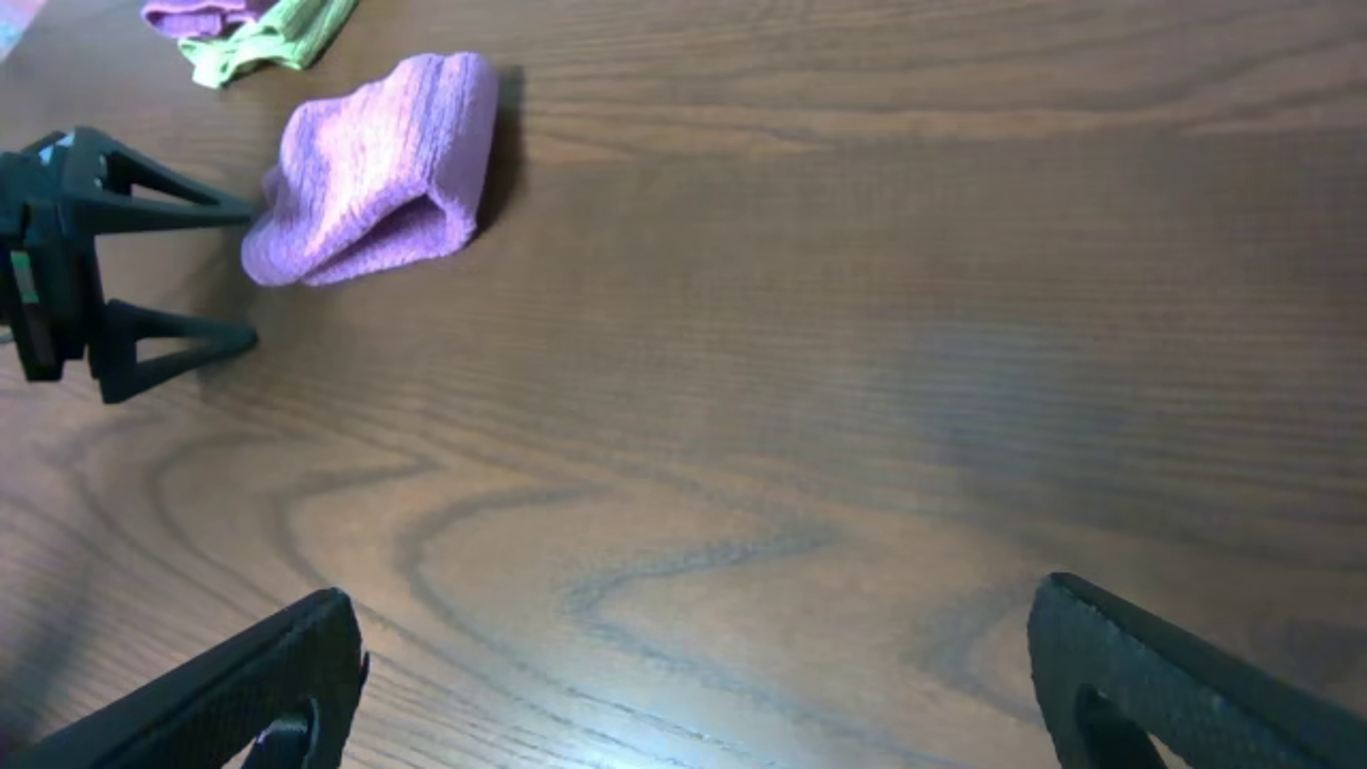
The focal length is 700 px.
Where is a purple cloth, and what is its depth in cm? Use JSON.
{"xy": [376, 178], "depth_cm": 36.1}
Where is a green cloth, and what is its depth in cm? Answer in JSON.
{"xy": [287, 39], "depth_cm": 51.2}
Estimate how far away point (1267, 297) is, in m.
0.24
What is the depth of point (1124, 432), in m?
0.24
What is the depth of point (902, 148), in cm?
31.5
